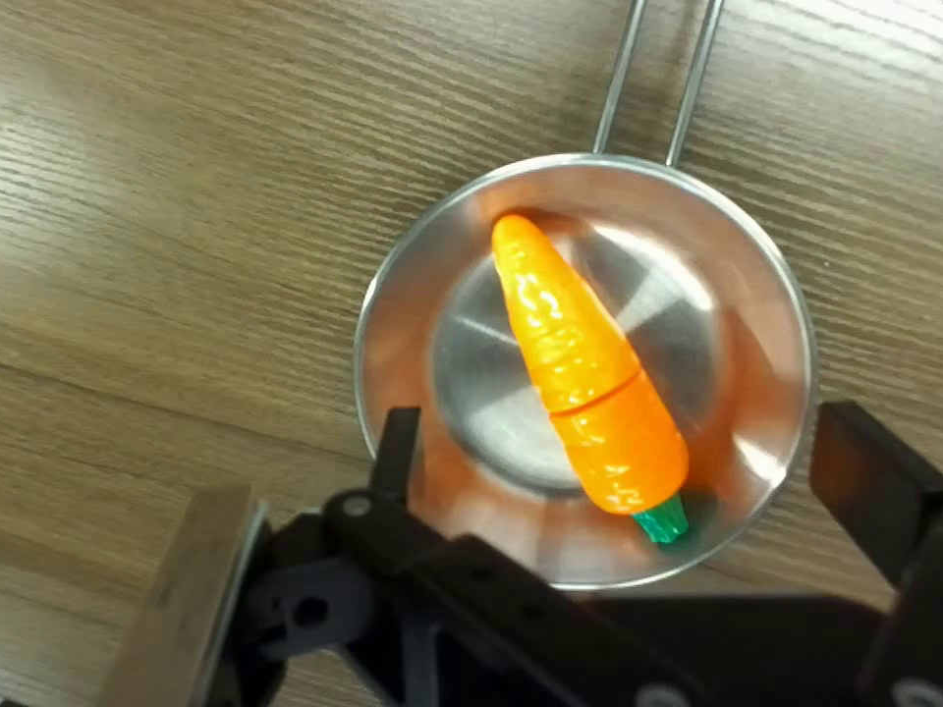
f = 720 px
The estimate for the length of the carrot at pixel (603, 404) is 115 mm.
The estimated width of the carrot at pixel (603, 404) is 31 mm.
